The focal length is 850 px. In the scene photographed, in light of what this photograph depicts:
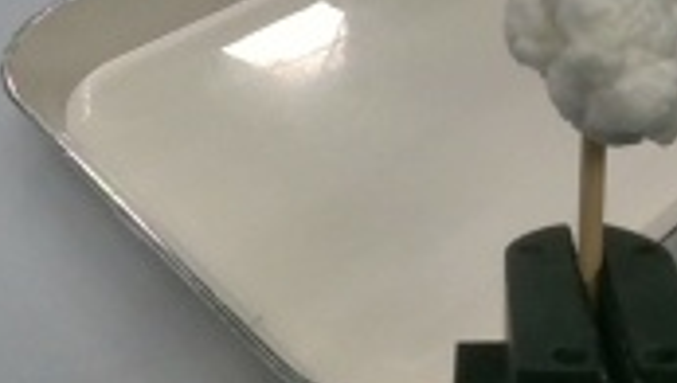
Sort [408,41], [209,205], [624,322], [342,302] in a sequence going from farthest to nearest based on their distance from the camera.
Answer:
[408,41]
[209,205]
[342,302]
[624,322]

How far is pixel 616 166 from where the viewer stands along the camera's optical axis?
0.651 ft

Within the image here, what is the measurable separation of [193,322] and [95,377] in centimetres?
2.1

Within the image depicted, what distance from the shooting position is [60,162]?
0.213 meters

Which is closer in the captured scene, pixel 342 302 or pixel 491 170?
pixel 342 302

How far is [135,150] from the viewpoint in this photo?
0.212 metres

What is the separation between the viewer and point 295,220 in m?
0.193

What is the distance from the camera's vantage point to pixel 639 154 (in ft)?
0.659

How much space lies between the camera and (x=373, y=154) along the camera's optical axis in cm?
20.7

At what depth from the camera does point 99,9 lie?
228 millimetres

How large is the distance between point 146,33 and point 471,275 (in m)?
0.113

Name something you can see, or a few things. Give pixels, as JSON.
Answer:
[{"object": "white tuft", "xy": [616, 44]}]

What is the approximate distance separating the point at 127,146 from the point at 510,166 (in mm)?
91

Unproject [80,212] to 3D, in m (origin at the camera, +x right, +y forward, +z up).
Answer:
(-0.056, 0.202, -0.005)

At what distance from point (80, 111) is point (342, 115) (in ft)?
0.207

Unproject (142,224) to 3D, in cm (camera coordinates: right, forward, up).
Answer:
(-3.7, 17.4, -0.7)

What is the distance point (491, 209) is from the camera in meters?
0.192
